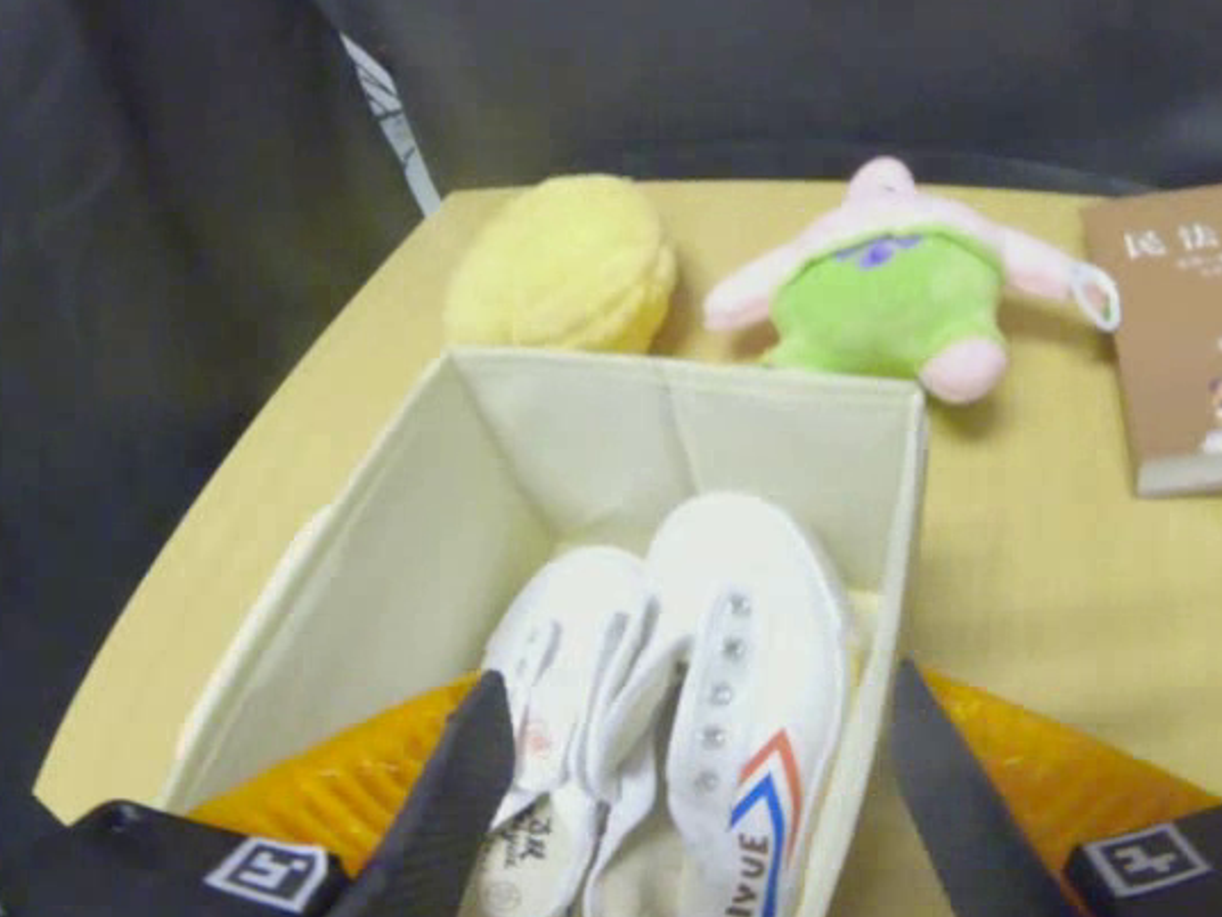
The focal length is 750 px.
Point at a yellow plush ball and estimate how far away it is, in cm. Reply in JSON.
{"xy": [568, 265], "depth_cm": 45.8}
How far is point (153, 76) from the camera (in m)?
0.51
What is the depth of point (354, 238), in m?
0.82
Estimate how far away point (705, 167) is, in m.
0.77
